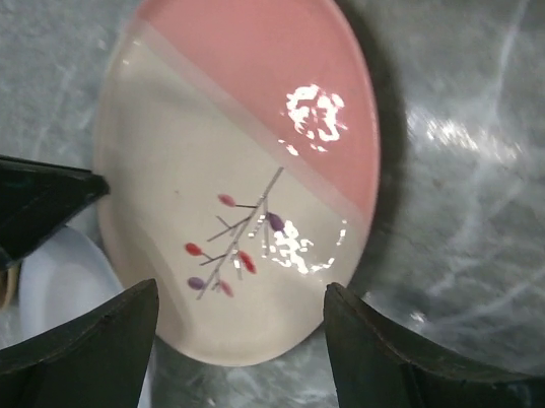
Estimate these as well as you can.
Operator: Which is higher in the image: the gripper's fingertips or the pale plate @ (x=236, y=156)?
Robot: the pale plate @ (x=236, y=156)
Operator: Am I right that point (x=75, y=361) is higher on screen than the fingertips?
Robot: no
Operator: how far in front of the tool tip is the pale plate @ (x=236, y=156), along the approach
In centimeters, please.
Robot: around 8 centimeters
